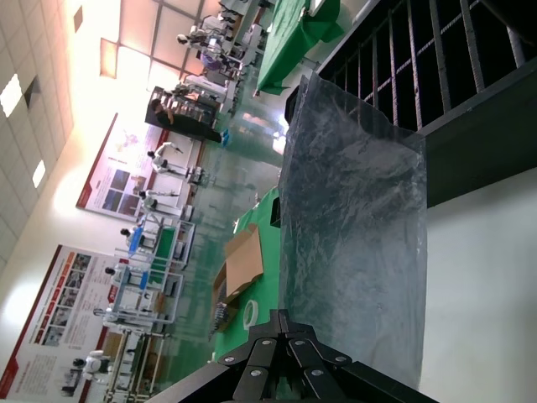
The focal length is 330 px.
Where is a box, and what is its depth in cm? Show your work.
Position in the image: (241, 269)
Opposite edges: (221, 331), (254, 225)
Apparent size = √((254 - 221)² + (331 - 225)²) = 111 px
Physical size ≈ 43.1 cm
Depth = focal length × physical size / apparent size = 330 × 43.1 / 111 = 128.1 cm
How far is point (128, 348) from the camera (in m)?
6.036
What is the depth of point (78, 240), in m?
7.209
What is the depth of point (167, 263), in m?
6.581
